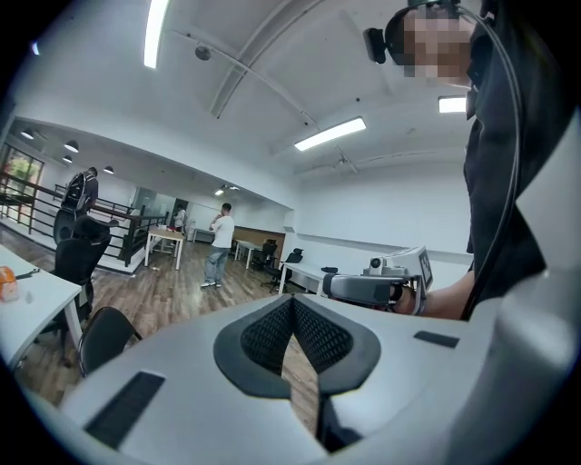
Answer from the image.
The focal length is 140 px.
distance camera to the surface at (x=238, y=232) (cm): 663
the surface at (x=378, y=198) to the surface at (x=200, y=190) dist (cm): 672
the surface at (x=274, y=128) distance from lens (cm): 244
